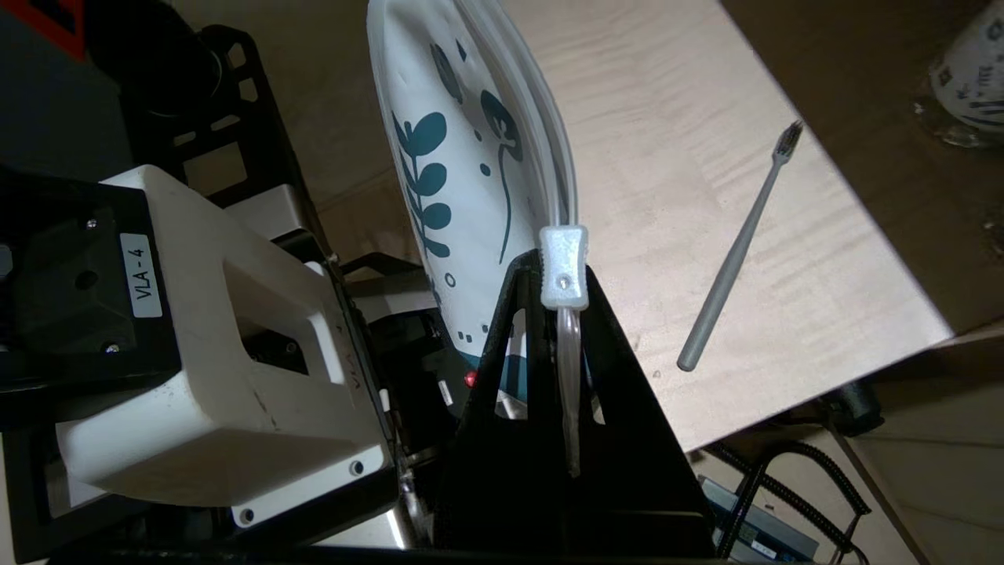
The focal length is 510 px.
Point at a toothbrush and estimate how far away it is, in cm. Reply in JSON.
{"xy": [738, 251], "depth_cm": 31.5}
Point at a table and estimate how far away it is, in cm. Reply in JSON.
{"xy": [667, 118], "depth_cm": 35.0}
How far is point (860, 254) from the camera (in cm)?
30.9
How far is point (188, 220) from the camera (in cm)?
25.7
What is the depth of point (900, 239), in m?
0.308
